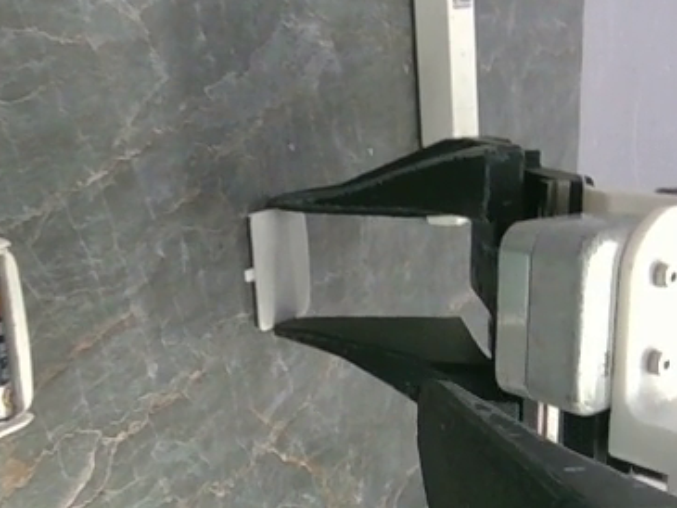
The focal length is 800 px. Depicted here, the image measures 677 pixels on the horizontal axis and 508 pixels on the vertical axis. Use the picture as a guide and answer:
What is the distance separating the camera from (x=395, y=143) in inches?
17.08

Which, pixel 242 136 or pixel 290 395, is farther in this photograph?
pixel 290 395

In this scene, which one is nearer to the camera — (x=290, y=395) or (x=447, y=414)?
(x=447, y=414)

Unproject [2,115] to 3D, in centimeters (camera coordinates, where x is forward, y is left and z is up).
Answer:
(21.5, 9.4, 3.9)

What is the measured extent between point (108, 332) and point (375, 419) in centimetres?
21.2

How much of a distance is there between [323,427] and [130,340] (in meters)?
0.146

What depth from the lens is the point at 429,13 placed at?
43.4 centimetres

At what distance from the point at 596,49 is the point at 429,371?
563 mm

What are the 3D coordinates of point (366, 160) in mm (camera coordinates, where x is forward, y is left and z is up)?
(405, -12, 45)

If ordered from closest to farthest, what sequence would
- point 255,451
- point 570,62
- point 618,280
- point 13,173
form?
1. point 618,280
2. point 13,173
3. point 255,451
4. point 570,62

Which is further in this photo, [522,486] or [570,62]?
[570,62]

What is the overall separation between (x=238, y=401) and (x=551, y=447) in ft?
0.732

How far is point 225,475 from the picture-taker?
0.318 m

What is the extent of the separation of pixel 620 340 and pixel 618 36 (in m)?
0.628

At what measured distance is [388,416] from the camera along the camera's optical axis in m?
0.448

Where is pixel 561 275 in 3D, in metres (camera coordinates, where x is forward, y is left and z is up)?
(0.188, -0.048, -0.005)

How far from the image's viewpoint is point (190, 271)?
291 mm

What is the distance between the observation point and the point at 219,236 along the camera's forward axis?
30.5 centimetres

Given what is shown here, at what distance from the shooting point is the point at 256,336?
0.331m

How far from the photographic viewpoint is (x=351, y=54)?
1.265ft

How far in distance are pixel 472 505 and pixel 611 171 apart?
2.288ft

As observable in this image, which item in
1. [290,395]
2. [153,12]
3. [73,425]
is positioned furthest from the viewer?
[290,395]

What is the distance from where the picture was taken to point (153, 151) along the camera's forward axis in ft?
0.887
